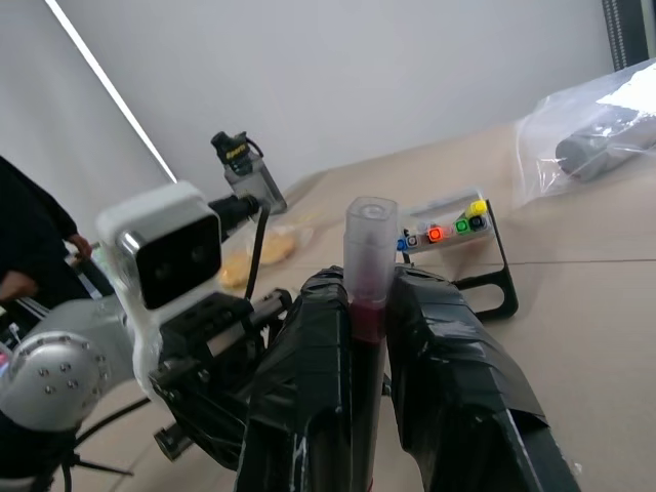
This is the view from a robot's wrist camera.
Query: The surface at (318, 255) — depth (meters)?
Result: 0.544 meters.
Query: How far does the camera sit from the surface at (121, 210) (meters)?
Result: 0.168 meters.
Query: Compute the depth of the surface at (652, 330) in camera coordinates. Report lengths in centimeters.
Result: 23.2 centimeters.
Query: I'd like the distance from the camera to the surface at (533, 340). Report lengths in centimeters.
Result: 26.9 centimeters.
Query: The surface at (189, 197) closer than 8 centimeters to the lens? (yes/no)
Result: No.
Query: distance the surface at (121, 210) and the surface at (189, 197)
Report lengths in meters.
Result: 0.028 meters.
